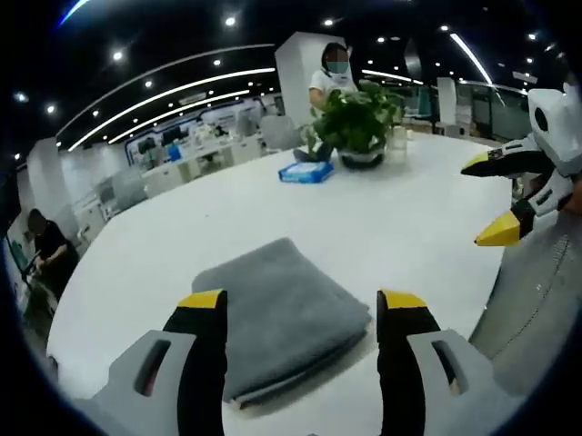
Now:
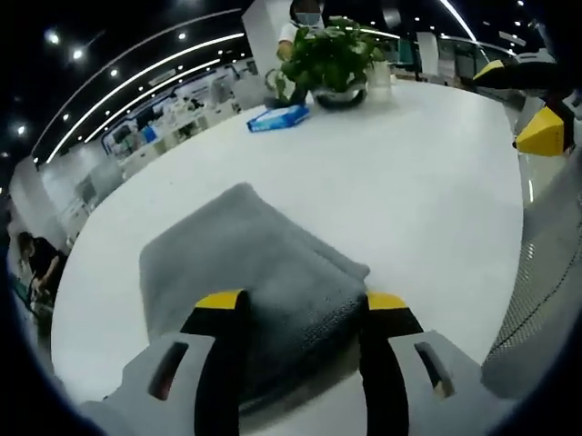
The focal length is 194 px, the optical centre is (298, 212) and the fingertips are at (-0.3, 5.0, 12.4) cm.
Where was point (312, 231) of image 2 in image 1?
[336, 279]
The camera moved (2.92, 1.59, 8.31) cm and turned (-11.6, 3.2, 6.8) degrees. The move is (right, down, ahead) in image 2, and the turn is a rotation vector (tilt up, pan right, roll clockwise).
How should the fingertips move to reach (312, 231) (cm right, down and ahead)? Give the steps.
In image 1: (336, 279)
Lens distortion: too large to triangulate
Depth by eye: about 22.0 cm
Right of the camera = (x - centre x) * depth / focal length = (312 - 298) * 22.0 / 194 = 1.6 cm
Down from the camera = (y - centre y) * depth / focal length = (231 - 212) * 22.0 / 194 = 2.2 cm
Offset = (right, down, depth) - fingertips = (1.6, 2.2, 22.0) - (-0.3, 5.0, 12.4) = (1.9, -2.8, 9.6) cm
Would the fingertips close on that exact spot? no
